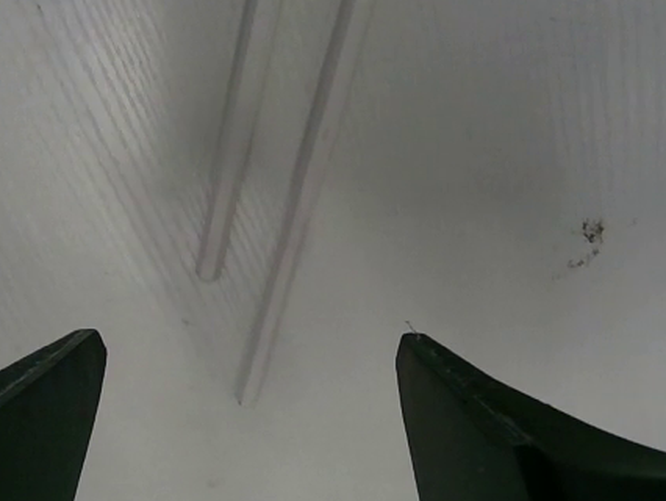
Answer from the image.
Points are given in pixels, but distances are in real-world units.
Length of the straight line joining the spot at pixel 608,312 and the spot at pixel 399,140? Round it.
4 inches.

What's the depth to the spot at pixel 648,288? Round it.
8 inches.

The spot at pixel 399,140 — depth? Round it.
7 inches.

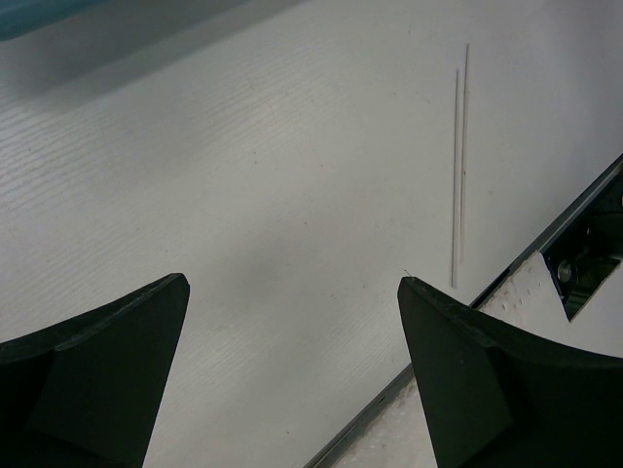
Length of the straight line joining the spot at pixel 470,426 and the spot at pixel 492,207? Round it.
15 inches.

What's the depth to the spot at pixel 457,445? Round it.
4 inches.

The spot at pixel 470,426 — depth? Round it.
3 inches.

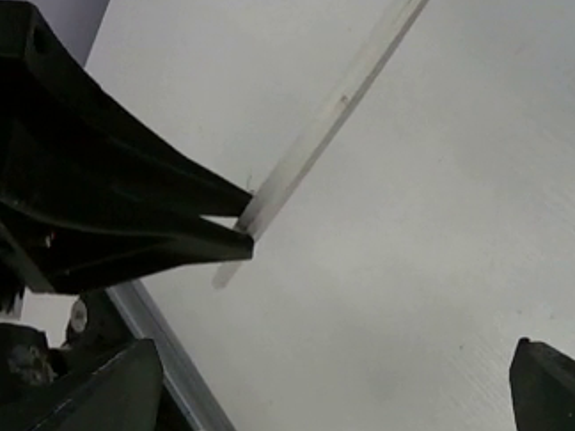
Length of the straight line joining the spot at pixel 6,268 and the spot at pixel 478,339? Round it.
9 inches.

What's the depth to the spot at pixel 190,242? Round it.
10 inches.

The spot at pixel 478,339 — depth? Round it.
14 inches.

